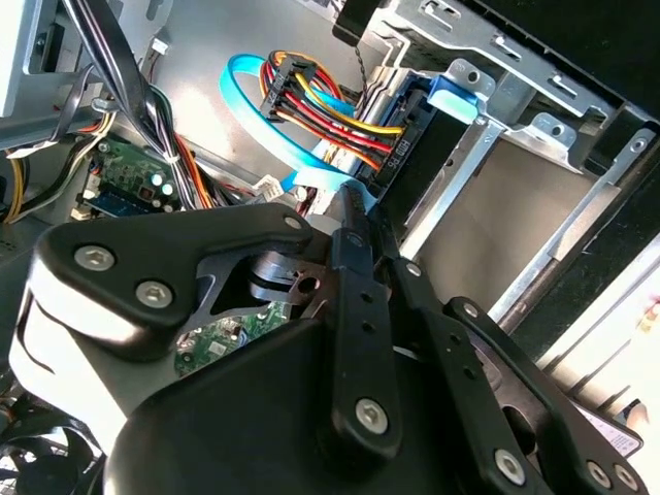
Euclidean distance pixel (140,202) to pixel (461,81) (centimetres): 25
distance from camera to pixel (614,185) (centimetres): 14
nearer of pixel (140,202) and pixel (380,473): pixel (380,473)
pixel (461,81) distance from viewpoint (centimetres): 14
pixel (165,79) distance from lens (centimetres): 29
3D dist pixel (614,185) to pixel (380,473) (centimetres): 13
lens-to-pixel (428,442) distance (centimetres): 7
